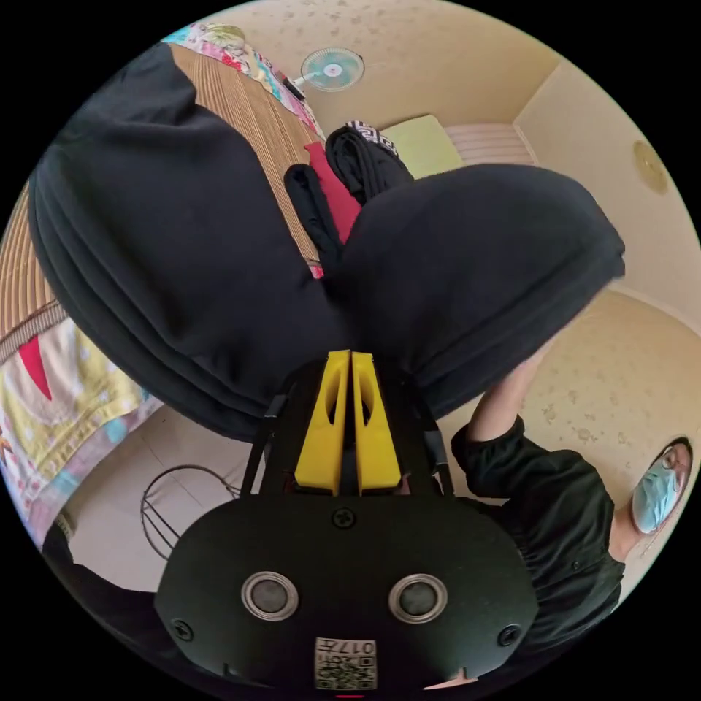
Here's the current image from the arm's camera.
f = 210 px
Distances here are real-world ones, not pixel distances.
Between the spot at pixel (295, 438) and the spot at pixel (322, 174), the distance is four hundred eighty millimetres.
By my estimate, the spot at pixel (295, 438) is seventy-three millimetres from the camera.
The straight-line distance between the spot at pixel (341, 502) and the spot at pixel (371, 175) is four hundred ninety-five millimetres.
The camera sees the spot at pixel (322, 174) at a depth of three hundred twenty-four millimetres.
